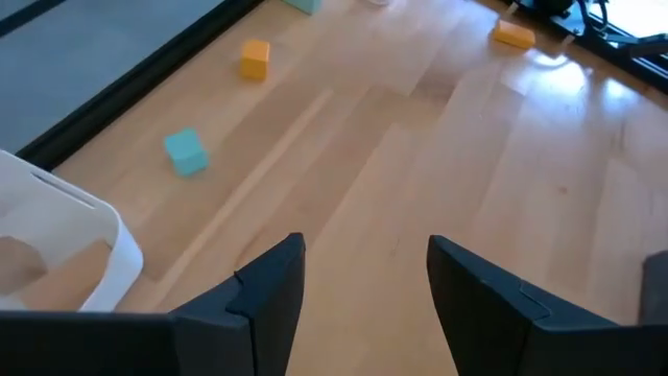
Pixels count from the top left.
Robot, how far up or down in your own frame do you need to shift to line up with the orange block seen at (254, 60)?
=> Estimate: 6.5cm up.
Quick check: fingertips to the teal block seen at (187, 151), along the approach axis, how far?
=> 21.4cm.
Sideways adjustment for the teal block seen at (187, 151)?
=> 15.2cm to the left, approximately.
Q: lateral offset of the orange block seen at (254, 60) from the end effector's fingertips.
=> About 10.6cm to the left, I think.
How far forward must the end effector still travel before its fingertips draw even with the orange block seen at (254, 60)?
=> 31.6cm in the pointing direction.
